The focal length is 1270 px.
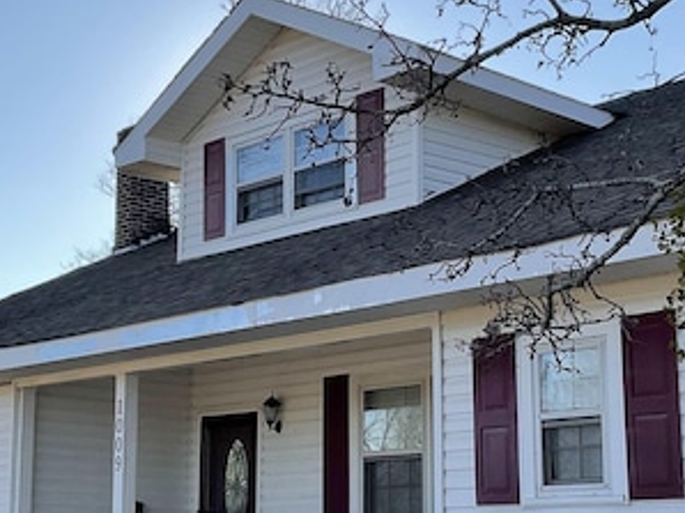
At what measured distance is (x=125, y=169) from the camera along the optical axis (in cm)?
1318

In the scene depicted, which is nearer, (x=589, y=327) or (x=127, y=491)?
(x=589, y=327)

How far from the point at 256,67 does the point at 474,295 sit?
16.7 ft

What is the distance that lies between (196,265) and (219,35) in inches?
86.7

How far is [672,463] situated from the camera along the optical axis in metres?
7.42

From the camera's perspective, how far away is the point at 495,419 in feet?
27.7

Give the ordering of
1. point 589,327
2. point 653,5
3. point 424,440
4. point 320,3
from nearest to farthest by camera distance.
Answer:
point 653,5 → point 589,327 → point 424,440 → point 320,3

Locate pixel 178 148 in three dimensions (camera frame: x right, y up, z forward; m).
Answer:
(-1.69, 1.11, 13.18)

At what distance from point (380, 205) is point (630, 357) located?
3.71m

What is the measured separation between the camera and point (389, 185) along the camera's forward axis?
10944 millimetres

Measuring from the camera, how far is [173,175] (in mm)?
13492

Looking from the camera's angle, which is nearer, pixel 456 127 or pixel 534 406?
pixel 534 406

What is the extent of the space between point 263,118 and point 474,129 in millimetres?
2136

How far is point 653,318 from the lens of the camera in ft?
25.0

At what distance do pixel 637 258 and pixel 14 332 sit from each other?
6988mm

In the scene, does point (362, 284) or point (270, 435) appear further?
point (270, 435)

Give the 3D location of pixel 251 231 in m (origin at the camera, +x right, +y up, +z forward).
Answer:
(-0.87, 0.24, 12.21)

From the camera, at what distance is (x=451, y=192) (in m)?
10.8

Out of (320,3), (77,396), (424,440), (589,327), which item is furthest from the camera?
(320,3)

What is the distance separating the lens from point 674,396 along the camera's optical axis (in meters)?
7.48

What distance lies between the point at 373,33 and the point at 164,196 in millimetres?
6432

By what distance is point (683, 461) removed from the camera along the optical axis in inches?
291

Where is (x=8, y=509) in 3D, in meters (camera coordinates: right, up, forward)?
(-3.19, -2.42, 12.10)
